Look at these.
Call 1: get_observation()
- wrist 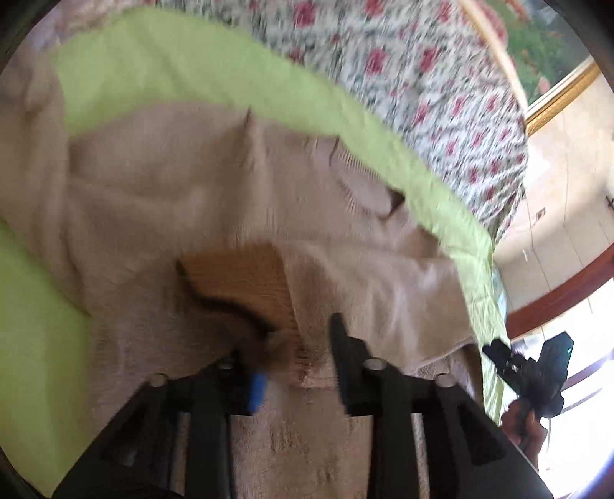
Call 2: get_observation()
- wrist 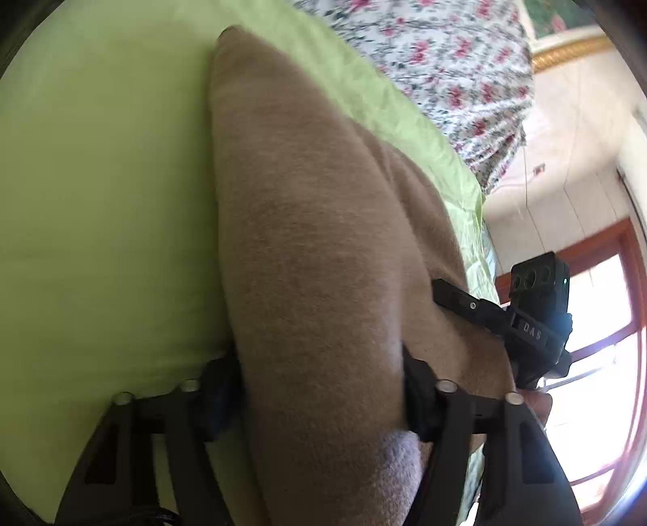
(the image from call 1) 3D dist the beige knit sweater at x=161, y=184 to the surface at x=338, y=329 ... 0.139 m
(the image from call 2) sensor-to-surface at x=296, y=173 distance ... 0.095 m
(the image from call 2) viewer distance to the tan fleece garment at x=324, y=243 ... 0.087 m
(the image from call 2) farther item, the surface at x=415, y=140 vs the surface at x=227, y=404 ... the surface at x=415, y=140
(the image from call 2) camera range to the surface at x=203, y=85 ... 0.122 m
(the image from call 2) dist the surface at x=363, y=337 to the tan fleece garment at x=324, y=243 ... 0.035 m
